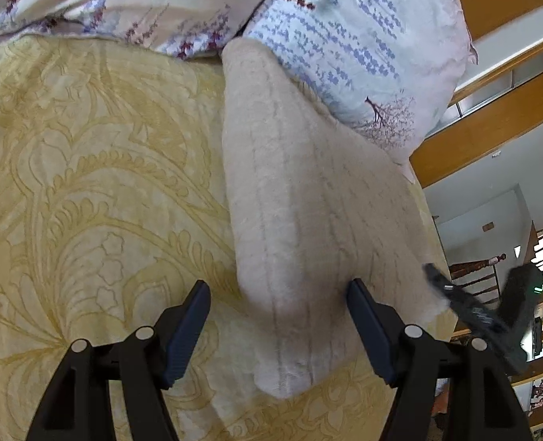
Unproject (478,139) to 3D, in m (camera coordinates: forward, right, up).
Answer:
(1.143, 1.382, 0.555)

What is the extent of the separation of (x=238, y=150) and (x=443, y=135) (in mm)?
1797

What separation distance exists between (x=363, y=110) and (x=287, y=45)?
0.132m

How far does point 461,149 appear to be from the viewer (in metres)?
1.254

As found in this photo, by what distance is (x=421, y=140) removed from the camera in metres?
0.364

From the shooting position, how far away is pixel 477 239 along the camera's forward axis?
3466 millimetres

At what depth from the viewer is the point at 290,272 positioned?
10.7cm

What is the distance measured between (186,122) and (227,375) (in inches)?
6.34

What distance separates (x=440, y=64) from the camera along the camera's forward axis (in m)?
0.247

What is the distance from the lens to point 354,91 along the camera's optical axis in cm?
24.5

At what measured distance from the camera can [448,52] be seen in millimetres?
239

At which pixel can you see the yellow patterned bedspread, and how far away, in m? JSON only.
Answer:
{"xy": [81, 186], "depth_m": 0.097}

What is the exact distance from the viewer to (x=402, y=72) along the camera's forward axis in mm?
237

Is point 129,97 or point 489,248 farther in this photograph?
point 489,248

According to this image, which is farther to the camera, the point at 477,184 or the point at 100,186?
the point at 477,184

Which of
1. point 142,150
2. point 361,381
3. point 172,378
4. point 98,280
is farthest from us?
point 361,381

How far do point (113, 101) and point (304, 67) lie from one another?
0.175 m

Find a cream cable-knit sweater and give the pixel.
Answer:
(305, 202)

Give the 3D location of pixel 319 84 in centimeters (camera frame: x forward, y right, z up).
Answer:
(22.6, 4.9, 14.3)
